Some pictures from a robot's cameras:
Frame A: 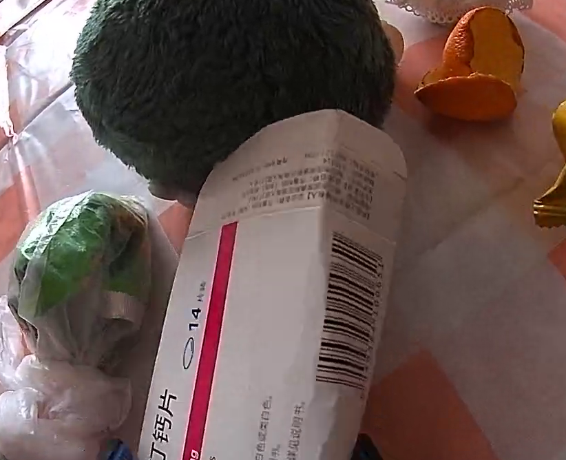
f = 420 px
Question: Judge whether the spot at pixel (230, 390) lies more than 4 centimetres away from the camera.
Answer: yep

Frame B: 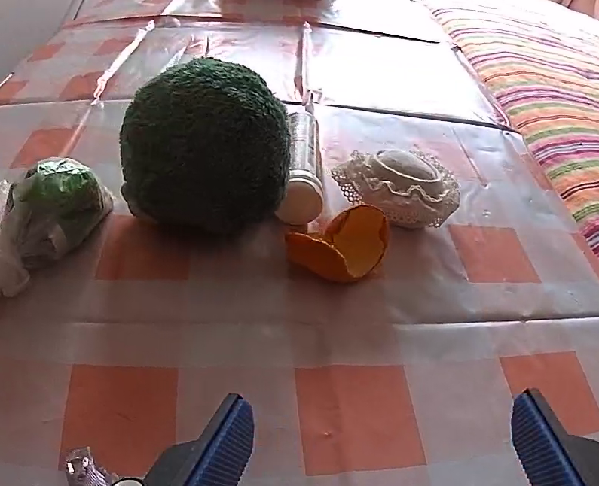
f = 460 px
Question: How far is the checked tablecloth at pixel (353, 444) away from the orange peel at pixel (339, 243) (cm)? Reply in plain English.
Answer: From the checked tablecloth at pixel (353, 444) to the orange peel at pixel (339, 243) it is 10.8 centimetres.

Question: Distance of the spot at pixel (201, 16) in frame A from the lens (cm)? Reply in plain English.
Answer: Looking through the camera, the spot at pixel (201, 16) in frame A is about 9.7 centimetres away.

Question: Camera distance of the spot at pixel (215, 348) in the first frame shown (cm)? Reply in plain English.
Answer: In camera coordinates, the spot at pixel (215, 348) in the first frame shown has a depth of 9.5 centimetres.

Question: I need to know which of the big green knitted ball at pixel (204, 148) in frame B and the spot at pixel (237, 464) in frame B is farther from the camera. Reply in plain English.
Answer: Comparing the big green knitted ball at pixel (204, 148) in frame B with the spot at pixel (237, 464) in frame B, the object at greater depth is the big green knitted ball at pixel (204, 148) in frame B.

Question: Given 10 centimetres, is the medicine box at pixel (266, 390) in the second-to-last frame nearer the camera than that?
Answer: yep

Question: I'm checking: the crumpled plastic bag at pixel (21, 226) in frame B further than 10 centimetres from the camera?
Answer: yep

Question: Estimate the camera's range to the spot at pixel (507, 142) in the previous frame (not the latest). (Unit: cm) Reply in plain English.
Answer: The distance between the lens and the spot at pixel (507, 142) in the previous frame (not the latest) is 15.4 centimetres.

